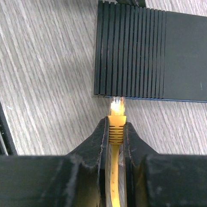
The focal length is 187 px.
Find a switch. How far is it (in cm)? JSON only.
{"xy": [181, 63], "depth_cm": 13.6}
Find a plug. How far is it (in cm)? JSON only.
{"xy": [116, 111], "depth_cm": 13.3}
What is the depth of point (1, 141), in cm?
14.4
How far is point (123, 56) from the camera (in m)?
0.131
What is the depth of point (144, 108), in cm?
16.0
